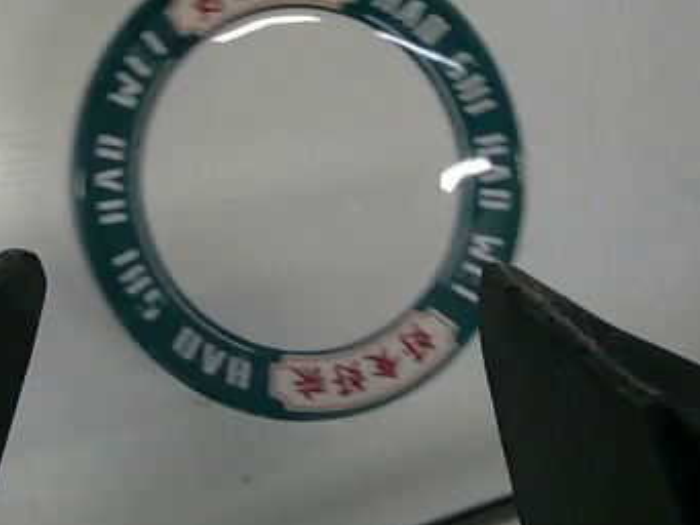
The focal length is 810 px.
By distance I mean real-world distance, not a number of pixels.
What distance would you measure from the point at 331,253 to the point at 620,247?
168mm

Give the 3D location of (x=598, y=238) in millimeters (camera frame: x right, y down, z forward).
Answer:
(129, -13, 431)

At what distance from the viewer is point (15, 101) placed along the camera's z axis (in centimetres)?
30.7

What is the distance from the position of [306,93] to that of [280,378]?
12.4 cm

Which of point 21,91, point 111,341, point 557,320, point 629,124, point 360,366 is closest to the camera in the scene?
point 557,320

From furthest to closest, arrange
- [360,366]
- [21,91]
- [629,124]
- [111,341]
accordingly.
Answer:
1. [629,124]
2. [360,366]
3. [111,341]
4. [21,91]

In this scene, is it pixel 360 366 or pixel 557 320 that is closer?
pixel 557 320

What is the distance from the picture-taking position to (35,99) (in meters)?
0.31

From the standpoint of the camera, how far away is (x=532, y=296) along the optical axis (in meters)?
0.12

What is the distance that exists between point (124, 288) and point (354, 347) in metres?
0.10

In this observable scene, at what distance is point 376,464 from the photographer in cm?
38.1

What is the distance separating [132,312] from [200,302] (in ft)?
0.14

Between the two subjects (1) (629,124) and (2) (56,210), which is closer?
(2) (56,210)

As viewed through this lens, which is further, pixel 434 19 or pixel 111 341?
pixel 434 19

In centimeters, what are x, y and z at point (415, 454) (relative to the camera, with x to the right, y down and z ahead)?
(3.0, 8.9, 39.0)

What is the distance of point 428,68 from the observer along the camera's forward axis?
1.195 ft

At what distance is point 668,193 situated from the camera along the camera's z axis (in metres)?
0.45

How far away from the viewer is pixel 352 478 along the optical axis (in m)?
0.38

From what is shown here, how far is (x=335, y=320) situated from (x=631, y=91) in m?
0.21

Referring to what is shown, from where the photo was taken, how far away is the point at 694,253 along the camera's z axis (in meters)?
0.46

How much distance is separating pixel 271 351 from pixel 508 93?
15.7 cm

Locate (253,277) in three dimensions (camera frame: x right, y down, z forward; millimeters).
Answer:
(-42, 6, 350)

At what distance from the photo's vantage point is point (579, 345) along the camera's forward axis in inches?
4.07
